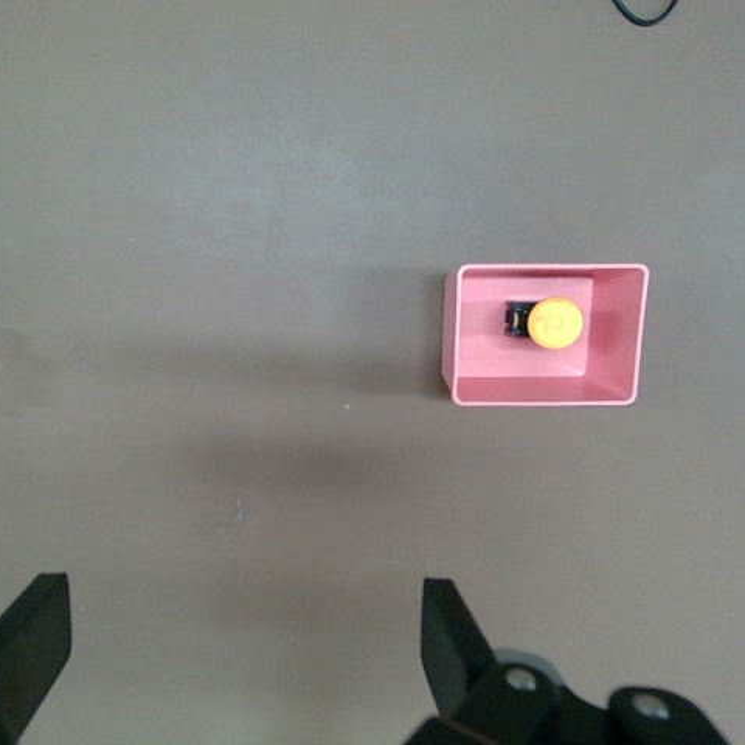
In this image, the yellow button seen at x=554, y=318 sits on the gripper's right.
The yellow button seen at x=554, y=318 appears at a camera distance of 0.443 metres.
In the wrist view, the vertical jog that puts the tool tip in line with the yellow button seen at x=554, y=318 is 0.068 metres up.
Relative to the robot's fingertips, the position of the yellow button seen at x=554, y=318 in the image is higher.
